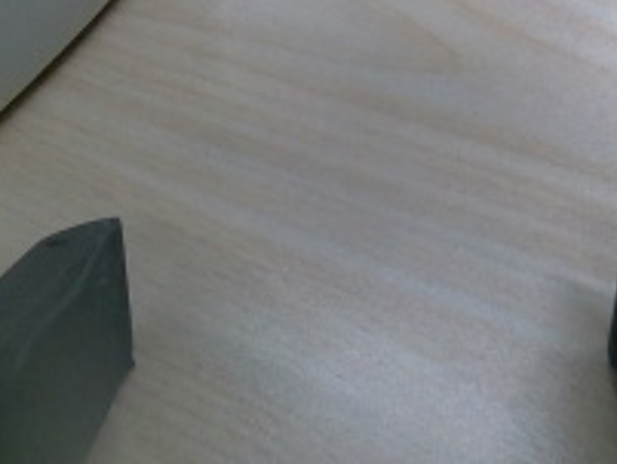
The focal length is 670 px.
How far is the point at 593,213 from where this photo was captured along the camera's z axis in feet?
0.402

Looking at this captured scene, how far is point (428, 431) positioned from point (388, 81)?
0.230 feet

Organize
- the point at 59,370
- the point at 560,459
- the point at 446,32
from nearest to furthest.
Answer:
1. the point at 59,370
2. the point at 560,459
3. the point at 446,32

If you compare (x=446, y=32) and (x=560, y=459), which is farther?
(x=446, y=32)

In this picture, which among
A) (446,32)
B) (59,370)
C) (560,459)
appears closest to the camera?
(59,370)

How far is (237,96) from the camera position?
0.137 meters

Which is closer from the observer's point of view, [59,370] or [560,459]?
[59,370]

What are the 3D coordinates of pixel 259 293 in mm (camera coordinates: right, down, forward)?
(-9, 11, 118)

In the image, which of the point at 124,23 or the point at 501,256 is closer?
the point at 501,256

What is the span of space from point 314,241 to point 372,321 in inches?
0.72

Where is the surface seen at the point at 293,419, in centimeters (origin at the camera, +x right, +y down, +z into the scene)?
(-0.2, 3.0, 10.8)

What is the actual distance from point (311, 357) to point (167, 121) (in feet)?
0.187

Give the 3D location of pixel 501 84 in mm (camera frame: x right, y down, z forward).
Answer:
(40, -30, 136)

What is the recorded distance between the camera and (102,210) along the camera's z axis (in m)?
0.127

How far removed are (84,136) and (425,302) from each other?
0.075 meters

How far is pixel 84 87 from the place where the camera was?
0.140m

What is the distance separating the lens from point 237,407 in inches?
4.30

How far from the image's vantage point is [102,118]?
0.136m

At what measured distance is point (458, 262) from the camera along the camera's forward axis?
0.391 ft

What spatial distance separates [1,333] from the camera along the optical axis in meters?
0.066

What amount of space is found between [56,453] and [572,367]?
0.080 m

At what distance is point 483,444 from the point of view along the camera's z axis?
10.5cm
